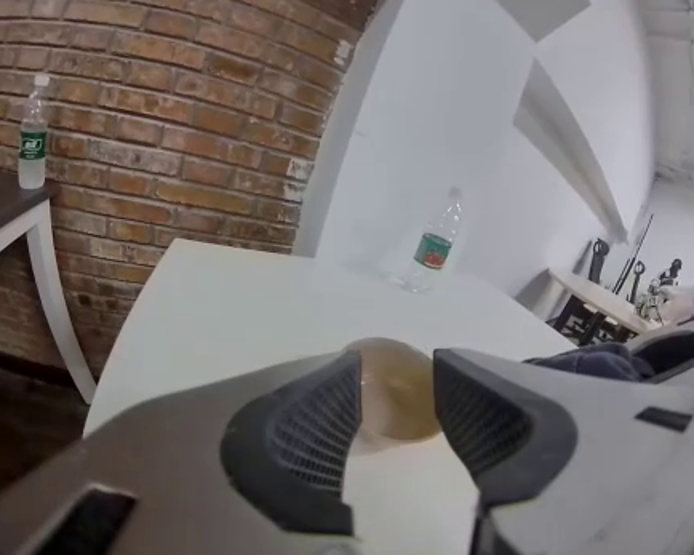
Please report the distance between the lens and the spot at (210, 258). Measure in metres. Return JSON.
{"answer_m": 0.36}

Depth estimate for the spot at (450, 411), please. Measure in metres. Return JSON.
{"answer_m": 0.10}

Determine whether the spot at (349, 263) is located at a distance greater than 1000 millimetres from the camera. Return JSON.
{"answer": false}

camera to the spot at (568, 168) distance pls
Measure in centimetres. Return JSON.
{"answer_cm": 103}

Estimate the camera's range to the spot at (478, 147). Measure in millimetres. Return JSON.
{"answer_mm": 464}

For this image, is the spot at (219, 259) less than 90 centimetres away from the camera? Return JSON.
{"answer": true}

